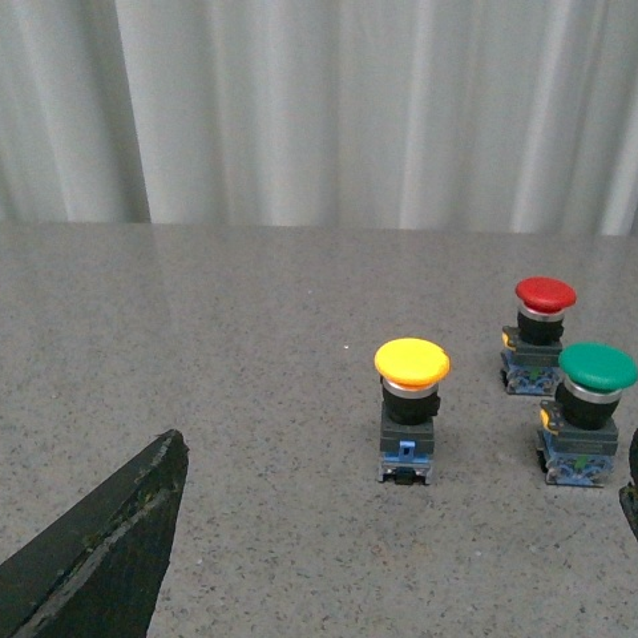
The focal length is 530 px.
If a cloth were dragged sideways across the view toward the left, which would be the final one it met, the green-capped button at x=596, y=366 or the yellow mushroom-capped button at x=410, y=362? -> the yellow mushroom-capped button
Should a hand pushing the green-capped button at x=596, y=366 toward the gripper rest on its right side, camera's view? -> yes
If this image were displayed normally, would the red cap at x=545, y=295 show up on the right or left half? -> right
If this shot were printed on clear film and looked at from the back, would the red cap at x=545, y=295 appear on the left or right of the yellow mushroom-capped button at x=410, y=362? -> left
